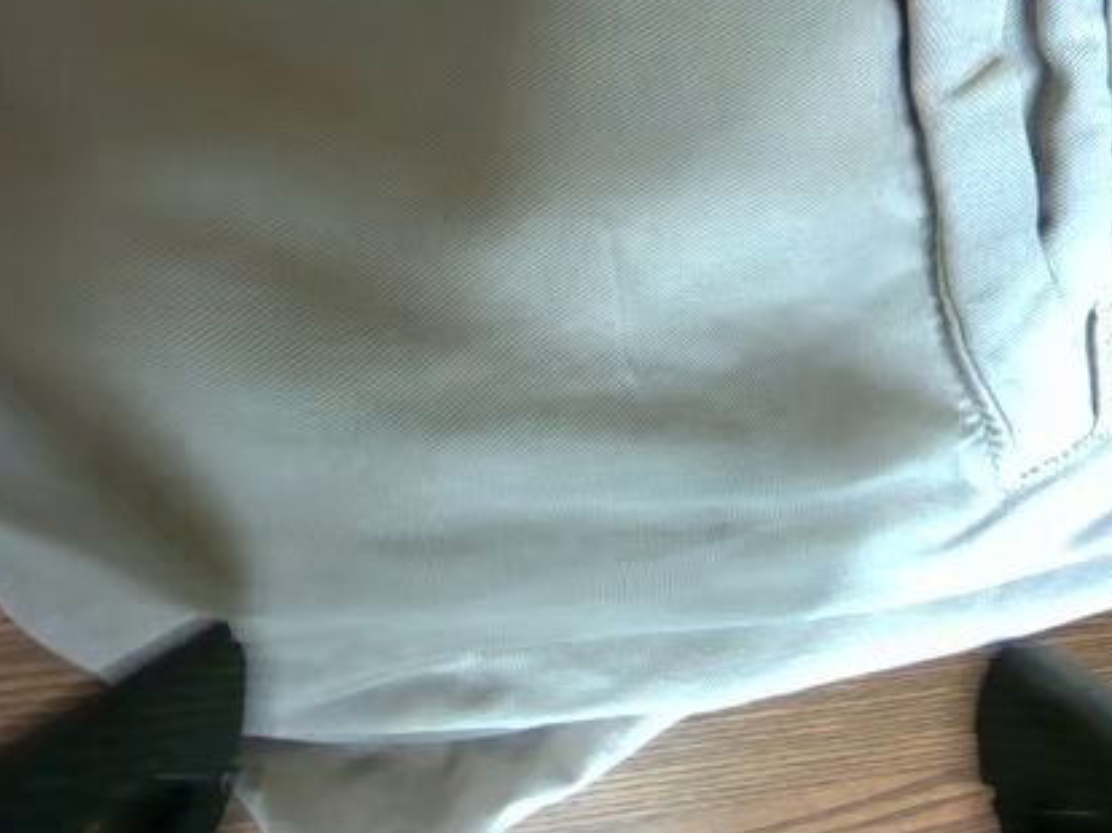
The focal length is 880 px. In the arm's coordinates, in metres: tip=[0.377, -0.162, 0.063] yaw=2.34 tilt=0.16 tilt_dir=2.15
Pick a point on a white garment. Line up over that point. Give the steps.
White garment: pixel (492, 280)
Where the gripper would land: (553, 371)
Offset right in the picture ≈ -0.009 m
Offset up in the picture ≈ 0.018 m
Picture right, in the arm's axes = (cos(yaw), sin(yaw)) = (cos(2.34), sin(2.34)) = (-0.696, 0.718)
Picture up, in the arm's axes = (-sin(yaw), cos(yaw)) = (-0.718, -0.696)
Move = offset right × picture right + offset up × picture up = -0.009 × (-0.696, 0.718) + 0.018 × (-0.718, -0.696) = (-0.007, -0.019) m
New position = tip + move = (0.377, -0.162) + (-0.007, -0.019) = (0.370, -0.181) m
Length of the move = √((-0.007)² + (-0.019)²) = 0.02025 m
Lined up already (within 0.02 m)? 0.02025 ≥ 0.02, so no
